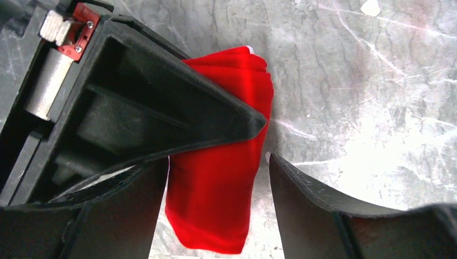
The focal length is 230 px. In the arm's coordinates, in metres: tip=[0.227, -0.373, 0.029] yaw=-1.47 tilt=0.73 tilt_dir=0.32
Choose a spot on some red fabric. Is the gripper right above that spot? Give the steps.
Red fabric: at (215, 210)
Where the gripper would land: (218, 158)
Error right in the image: about 0.004 m
Error up in the image: about -0.024 m
Image right, in the arm's axes = (cos(yaw), sin(yaw)) = (cos(-1.47), sin(-1.47)) = (0.101, -0.995)
Image up, in the arm's axes = (-sin(yaw), cos(yaw)) = (0.995, 0.101)
Move = error right * image right + error up * image up = 0.004 * (0.101, -0.995) + (-0.024) * (0.995, 0.101) = (-0.023, -0.006) m
New position = tip + move = (0.227, -0.373) + (-0.023, -0.006) = (0.204, -0.379) m
Length of the move = sqrt((-0.023)^2 + (-0.006)^2) = 0.024 m
Lined up (within 0.02 m)? 0.024 >= 0.02, so no
